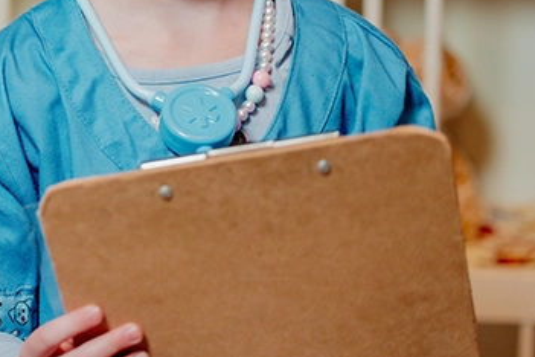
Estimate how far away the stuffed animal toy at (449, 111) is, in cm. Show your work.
Edge pixels: (422, 39), (488, 234)
Actual size ≈ 27.4 cm
Size in the image = √((488 − 422)² + (234 − 39)²) = 206 px
Focal length ≈ 1200 px
Depth = focal length × actual size / size in the image = 1200 × 27.4 / 206 = 159.6 cm
